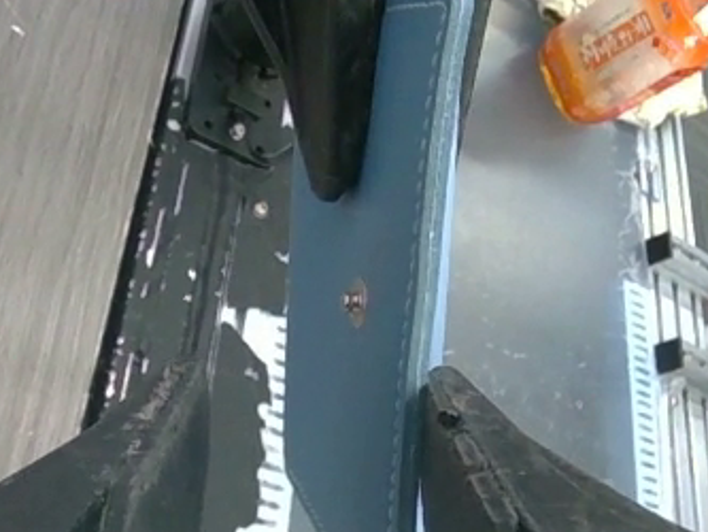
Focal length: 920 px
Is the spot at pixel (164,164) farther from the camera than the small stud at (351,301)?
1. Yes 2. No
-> 1. Yes
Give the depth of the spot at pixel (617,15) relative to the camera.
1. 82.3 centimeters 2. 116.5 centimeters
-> 1. 82.3 centimeters
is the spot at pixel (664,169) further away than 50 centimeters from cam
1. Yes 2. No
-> 1. Yes
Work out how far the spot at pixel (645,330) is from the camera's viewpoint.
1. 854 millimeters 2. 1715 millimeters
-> 1. 854 millimeters
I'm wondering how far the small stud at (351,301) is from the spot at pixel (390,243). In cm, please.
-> 1.5 centimeters.
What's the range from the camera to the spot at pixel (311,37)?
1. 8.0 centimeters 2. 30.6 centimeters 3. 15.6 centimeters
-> 3. 15.6 centimeters
